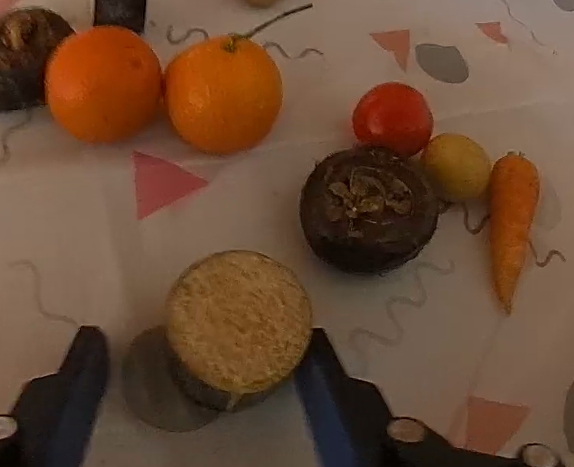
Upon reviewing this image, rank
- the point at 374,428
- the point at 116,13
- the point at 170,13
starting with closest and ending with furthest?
the point at 374,428 → the point at 116,13 → the point at 170,13

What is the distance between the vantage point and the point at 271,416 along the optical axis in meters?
0.119

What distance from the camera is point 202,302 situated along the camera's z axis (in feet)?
0.345

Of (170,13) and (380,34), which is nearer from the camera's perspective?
(170,13)

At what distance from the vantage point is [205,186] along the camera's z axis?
0.149 m

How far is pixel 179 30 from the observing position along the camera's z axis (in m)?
0.184

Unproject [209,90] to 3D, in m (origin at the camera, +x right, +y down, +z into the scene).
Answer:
(-0.023, -0.043, 0.137)

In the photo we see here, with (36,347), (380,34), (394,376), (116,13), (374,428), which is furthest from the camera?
(380,34)

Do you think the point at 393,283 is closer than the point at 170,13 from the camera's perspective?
Yes

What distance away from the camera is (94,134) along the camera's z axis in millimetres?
135

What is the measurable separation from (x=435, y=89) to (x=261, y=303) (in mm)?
143

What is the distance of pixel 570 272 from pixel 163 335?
0.158 m

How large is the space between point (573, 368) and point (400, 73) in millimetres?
142

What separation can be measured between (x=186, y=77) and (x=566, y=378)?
0.550 ft

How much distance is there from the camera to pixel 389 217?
5.32 inches

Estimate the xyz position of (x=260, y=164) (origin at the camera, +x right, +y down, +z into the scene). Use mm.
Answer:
(-9, -23, 158)

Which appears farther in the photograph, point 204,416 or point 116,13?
point 116,13

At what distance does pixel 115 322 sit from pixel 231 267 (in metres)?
0.039

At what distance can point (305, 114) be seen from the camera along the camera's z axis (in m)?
0.174

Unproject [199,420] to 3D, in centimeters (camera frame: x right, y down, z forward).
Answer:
(-2.1, 4.9, 11.4)

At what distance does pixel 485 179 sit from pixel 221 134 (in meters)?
0.096

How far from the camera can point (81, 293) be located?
12.2 centimetres

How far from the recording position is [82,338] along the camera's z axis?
104mm
